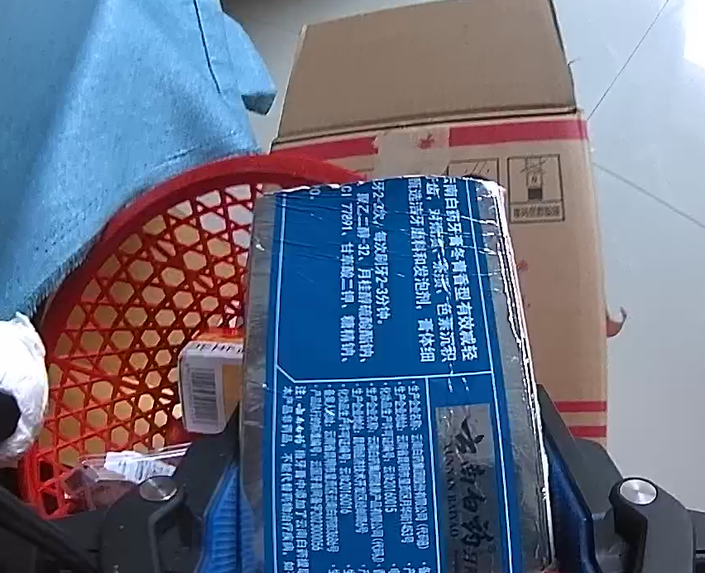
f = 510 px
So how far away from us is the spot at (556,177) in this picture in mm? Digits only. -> 299
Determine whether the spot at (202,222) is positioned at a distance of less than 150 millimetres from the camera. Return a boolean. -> False
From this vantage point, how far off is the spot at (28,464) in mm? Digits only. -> 210
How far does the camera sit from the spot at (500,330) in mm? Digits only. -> 94
